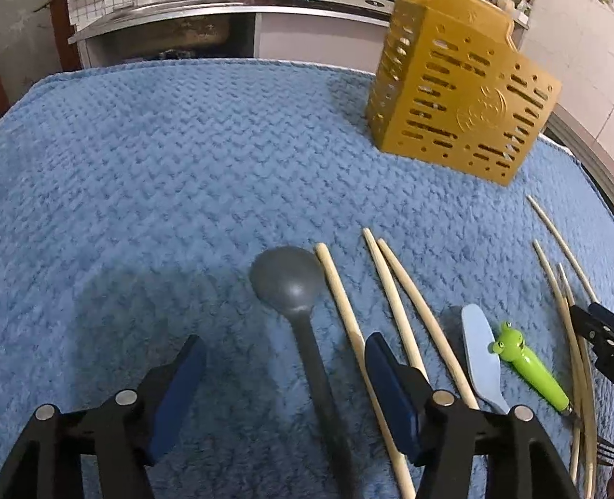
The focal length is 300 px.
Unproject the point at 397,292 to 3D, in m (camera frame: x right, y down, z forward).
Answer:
(0.048, 0.022, 0.152)

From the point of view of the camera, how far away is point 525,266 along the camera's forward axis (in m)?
0.191

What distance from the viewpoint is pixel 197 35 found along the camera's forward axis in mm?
783

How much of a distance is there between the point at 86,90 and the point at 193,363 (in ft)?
1.255

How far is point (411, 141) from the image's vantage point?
0.229m

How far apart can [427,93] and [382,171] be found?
0.245 ft

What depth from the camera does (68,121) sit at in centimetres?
21.7

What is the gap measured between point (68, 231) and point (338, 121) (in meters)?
0.238

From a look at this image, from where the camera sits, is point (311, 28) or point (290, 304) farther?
point (311, 28)

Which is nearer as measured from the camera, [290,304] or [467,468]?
[467,468]

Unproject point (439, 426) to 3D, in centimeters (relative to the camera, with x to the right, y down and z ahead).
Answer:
(3.7, 4.7, 6.4)

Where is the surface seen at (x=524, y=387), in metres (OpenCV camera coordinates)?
(0.136, 0.081, 0.132)

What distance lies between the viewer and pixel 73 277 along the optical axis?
0.127 m

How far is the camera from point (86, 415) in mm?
55

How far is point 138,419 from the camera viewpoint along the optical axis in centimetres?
5.9

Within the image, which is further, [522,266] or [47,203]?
[522,266]

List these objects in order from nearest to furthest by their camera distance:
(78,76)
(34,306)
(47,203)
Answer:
(34,306), (47,203), (78,76)

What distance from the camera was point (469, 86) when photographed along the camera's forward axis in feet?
0.595

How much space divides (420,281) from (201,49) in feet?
3.691

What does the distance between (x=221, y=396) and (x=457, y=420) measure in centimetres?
9.2

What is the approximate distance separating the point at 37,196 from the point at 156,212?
116 millimetres

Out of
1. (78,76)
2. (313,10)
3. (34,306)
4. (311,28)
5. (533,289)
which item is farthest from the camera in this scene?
(311,28)

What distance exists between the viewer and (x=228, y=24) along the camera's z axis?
2.632 ft
